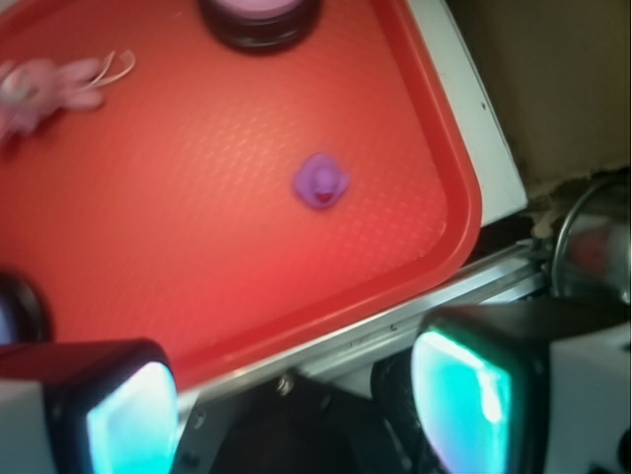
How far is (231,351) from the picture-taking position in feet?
0.745

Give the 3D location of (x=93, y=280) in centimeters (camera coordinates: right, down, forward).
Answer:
(-15.4, 2.9, 23.6)

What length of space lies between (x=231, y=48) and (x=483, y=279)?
10.08 inches

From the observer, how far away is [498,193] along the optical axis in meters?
0.247

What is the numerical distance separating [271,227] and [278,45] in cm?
14.0

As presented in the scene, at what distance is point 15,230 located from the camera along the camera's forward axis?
233mm

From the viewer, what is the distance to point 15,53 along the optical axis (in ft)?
0.759

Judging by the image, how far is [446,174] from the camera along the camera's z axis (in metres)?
0.241

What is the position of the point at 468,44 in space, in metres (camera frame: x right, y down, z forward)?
(0.135, -0.158, 0.247)

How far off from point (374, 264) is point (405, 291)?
31 millimetres

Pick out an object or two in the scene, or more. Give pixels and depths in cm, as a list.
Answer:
- red tray (198, 218): 24.1 cm

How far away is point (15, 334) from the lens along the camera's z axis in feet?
0.671

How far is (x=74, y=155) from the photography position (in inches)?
9.29

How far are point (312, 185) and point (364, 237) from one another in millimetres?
56

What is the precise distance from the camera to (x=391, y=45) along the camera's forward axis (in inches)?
9.60
